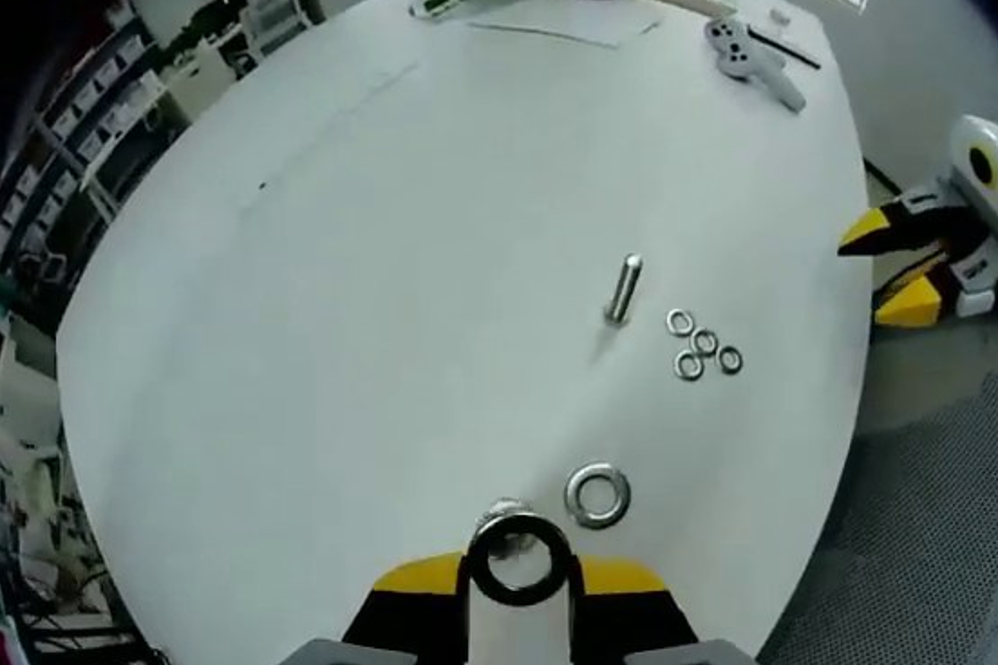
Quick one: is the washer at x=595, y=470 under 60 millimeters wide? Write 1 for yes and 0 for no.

1

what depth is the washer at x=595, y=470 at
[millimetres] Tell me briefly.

Its depth is about 206 millimeters.

